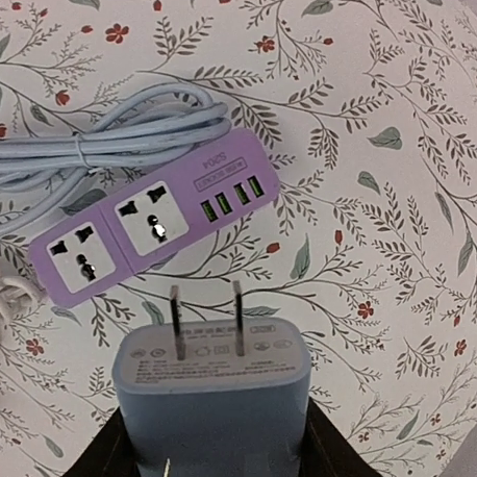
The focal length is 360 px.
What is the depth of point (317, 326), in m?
0.25
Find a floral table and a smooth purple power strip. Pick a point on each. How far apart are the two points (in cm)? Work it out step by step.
Floral table: at (421, 224), depth ≈ 25.6 cm
Smooth purple power strip: at (193, 219), depth ≈ 20.7 cm
Gap across the image ≈ 18.1 cm
Depth gap = 25.6 - 20.7 = 4.9 cm
Distance = sqrt(gap across the image^2 + depth gap^2) = sqrt(18.1^2 + 4.9^2) = 18.8 cm
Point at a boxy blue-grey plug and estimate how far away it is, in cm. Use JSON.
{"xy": [210, 392], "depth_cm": 6.3}
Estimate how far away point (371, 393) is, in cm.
26.3
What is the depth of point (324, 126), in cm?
24.1
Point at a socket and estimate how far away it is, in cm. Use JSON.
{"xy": [152, 212], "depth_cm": 20.4}
